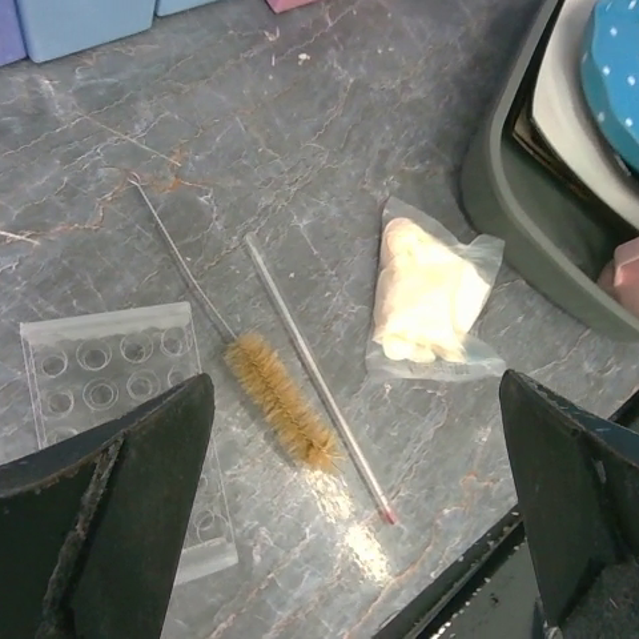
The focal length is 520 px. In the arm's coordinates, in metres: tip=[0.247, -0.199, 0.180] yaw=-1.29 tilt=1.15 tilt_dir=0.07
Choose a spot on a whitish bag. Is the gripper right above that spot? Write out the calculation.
Whitish bag: at (435, 280)
Where the gripper would land: (234, 414)
Error right in the picture ≈ 0.124 m
Error up in the picture ≈ 0.090 m
Picture right, in the arm's axes = (cos(yaw), sin(yaw)) = (cos(-1.29), sin(-1.29)) = (0.277, -0.961)
Picture up, in the arm's axes = (-sin(yaw), cos(yaw)) = (0.961, 0.277)
Move = error right · picture right + error up · picture up = 0.124 · (0.277, -0.961) + 0.090 · (0.961, 0.277) = (0.121, -0.094) m
New position = tip + move = (0.247, -0.199) + (0.121, -0.094) = (0.368, -0.293) m
Distance to move = √(0.121² + (-0.094)²) = 0.153 m
Lined up (within 0.02 m)? 0.153 ≥ 0.02, so no
